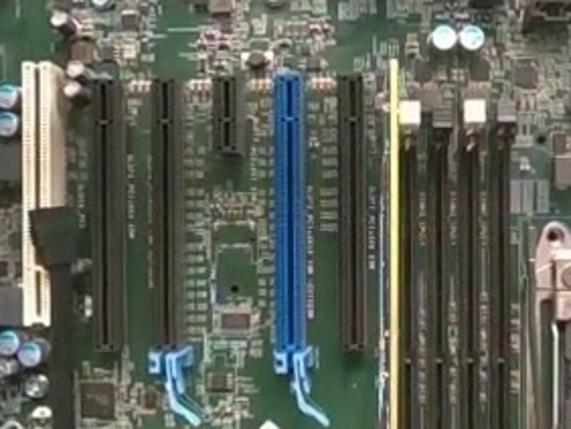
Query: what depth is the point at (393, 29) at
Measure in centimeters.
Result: 26.7 centimeters
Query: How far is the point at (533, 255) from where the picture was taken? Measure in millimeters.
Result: 258 millimeters
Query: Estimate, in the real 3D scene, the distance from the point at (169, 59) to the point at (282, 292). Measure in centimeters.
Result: 8.8 centimeters
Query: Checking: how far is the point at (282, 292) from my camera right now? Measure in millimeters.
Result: 261 millimeters
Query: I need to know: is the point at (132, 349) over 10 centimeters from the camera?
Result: Yes
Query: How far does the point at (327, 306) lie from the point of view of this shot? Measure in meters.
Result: 0.267 meters
